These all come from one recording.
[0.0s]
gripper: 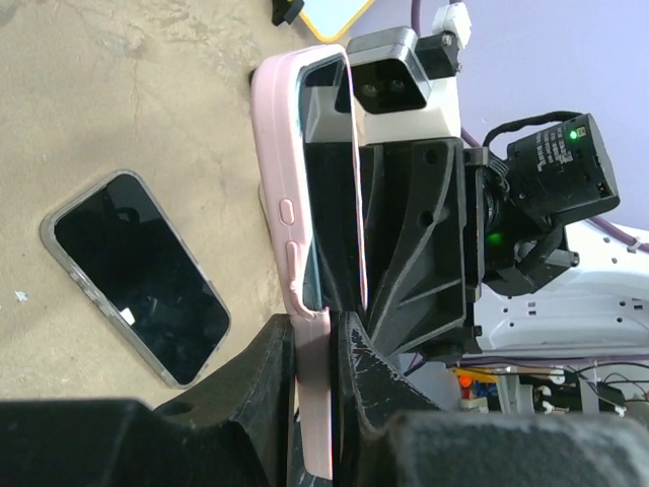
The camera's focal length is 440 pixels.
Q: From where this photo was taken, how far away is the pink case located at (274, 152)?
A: around 10.9 centimeters
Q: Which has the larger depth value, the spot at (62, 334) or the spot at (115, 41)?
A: the spot at (115, 41)
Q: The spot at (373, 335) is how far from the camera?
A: around 18.8 centimeters
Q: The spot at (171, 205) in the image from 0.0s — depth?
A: around 33.6 centimeters
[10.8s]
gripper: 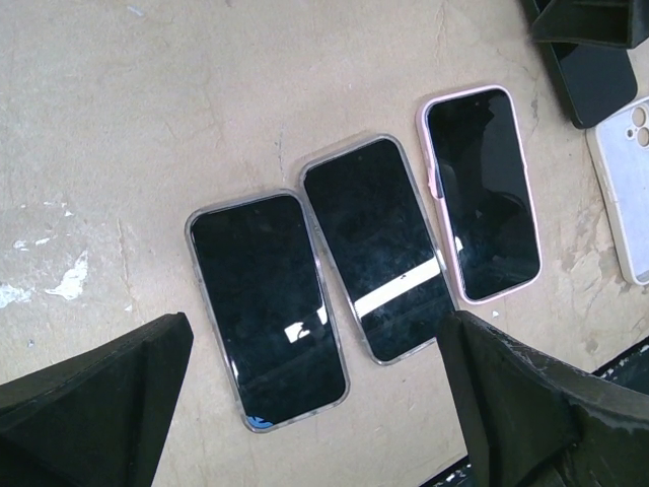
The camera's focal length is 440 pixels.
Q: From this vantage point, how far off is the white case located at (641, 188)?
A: around 36.4 centimeters
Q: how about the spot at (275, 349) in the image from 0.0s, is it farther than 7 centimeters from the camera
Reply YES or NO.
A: YES
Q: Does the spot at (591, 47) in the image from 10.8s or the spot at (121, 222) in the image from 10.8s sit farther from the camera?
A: the spot at (591, 47) in the image from 10.8s
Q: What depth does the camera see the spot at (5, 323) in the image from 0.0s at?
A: around 22.9 centimeters
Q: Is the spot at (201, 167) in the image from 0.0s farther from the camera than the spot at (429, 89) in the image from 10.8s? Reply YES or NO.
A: YES
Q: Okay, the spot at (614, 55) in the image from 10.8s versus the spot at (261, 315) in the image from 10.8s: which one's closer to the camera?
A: the spot at (261, 315) in the image from 10.8s
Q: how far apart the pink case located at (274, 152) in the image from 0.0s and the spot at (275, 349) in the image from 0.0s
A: around 4.8 centimeters
